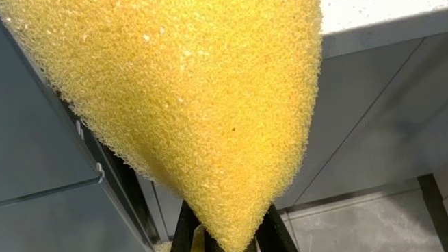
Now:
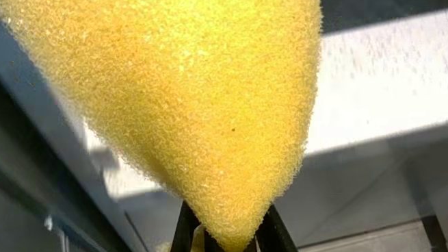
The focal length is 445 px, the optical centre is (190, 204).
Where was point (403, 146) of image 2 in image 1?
[395, 43]
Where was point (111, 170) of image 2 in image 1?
hidden
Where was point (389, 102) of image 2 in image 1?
out of view
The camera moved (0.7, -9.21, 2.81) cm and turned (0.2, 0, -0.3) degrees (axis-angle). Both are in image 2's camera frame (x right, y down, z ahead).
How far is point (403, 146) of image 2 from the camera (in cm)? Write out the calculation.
Same point in image 1: (395, 43)
Lens distortion: small
Without the rotation = (395, 43) rotated by (-0.2, 0, 0.3) degrees = (396, 46)
Disparity in y = 46 - 146 = -100 px
Pixels from centre = 46 - 204 = -158 px
Depth = (focal length * move down - pixels from centre * move ahead) / disparity = (445 * (-9.21) - (-158) * 2.81) / (-100) = (-4098.45 - (-443.98)) / (-100) = -3654.47 / (-100) = 36.5 cm
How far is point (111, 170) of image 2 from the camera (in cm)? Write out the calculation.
Same point in image 1: hidden, so can't triangulate
Depth ~ 32.0 cm
